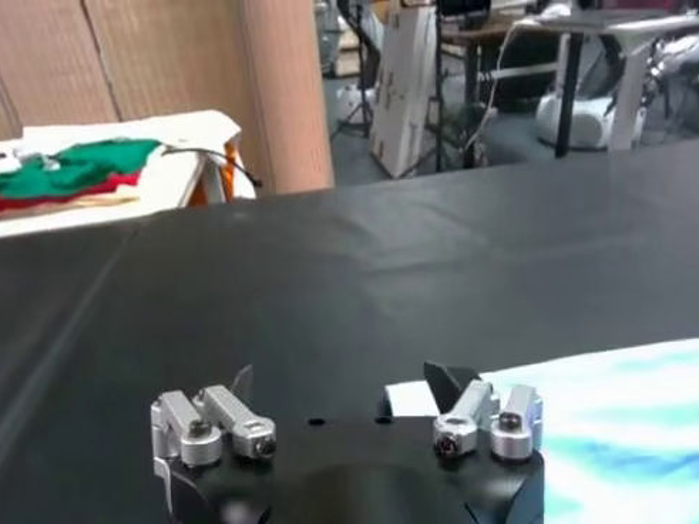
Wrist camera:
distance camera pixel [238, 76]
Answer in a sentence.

Its depth is about 169.8 cm.

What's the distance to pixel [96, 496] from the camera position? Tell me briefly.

Close to 23.5 cm.

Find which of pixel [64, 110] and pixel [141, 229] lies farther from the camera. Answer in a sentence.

I'd go with pixel [64, 110].

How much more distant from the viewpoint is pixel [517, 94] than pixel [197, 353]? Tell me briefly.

342.0 cm, approximately.

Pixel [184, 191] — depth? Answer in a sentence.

It's roughly 67.9 cm from the lens.

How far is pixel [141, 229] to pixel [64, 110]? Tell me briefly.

Close to 139.0 cm.

